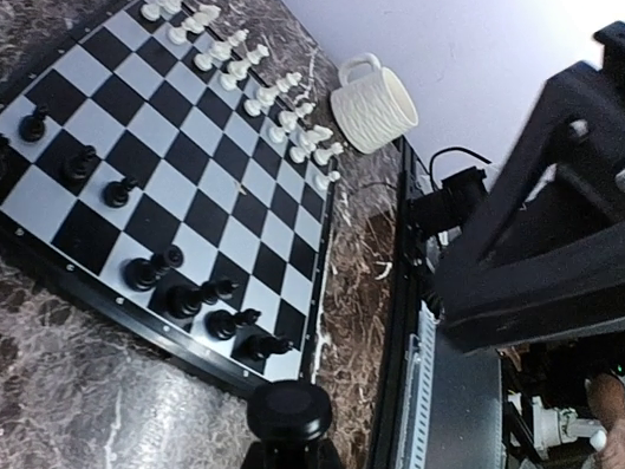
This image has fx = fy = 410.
Relative to the point at 223,37, the point at 421,245 is further back by 19.1 cm.
Of the point at 402,234 and the point at 84,69, the one in front from the camera's view is the point at 84,69.
The segment joining the point at 223,37 and the point at 586,162 has a length of 38.1 cm.
